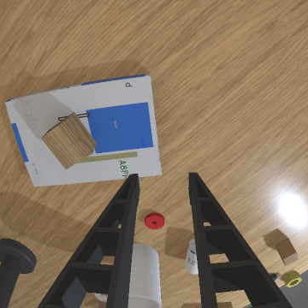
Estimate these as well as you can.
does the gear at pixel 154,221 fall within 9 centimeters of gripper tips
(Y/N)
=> N
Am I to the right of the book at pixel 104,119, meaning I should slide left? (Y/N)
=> Y
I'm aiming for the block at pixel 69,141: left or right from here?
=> left
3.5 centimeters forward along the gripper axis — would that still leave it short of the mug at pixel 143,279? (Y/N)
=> Y
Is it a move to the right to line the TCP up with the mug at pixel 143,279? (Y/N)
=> N
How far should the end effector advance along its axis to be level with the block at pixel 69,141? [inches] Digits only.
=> 3.4
